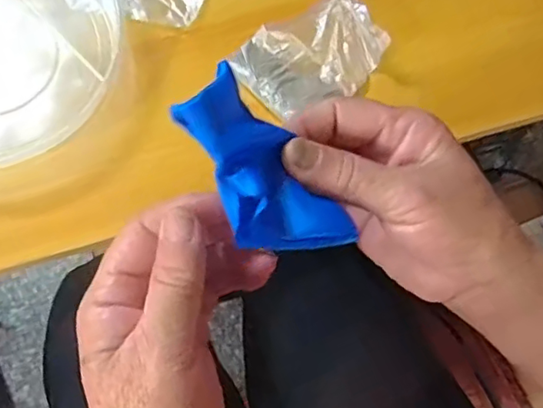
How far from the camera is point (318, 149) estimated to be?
258mm

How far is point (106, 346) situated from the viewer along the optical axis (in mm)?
225

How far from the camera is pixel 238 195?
0.754 feet

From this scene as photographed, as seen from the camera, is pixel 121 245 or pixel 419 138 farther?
pixel 419 138

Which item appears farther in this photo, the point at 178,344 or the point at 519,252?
the point at 519,252

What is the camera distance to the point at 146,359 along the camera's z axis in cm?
21.7

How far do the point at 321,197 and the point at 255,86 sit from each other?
23.7 centimetres

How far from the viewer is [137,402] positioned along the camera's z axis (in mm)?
215

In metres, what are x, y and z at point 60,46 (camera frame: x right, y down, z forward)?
(-0.188, -0.140, 0.493)

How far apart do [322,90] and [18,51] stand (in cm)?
27.0

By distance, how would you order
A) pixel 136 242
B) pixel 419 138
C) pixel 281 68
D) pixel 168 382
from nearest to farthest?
pixel 168 382 → pixel 136 242 → pixel 419 138 → pixel 281 68

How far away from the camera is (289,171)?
0.25 meters

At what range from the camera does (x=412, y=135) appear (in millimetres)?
270

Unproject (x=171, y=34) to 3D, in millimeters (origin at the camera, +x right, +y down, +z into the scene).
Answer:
(-88, -148, 491)

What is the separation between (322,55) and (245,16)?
0.266 feet

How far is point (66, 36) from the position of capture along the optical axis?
494 millimetres

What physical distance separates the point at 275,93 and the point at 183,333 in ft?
0.94

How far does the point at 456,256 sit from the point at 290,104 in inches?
9.59

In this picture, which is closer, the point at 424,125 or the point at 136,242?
the point at 136,242

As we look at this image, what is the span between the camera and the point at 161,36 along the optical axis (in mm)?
491

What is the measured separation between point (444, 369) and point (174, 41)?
0.36 m

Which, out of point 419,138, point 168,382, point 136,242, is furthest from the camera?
point 419,138

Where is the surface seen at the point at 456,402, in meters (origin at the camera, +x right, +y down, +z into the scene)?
(0.151, 0.163, 0.495)
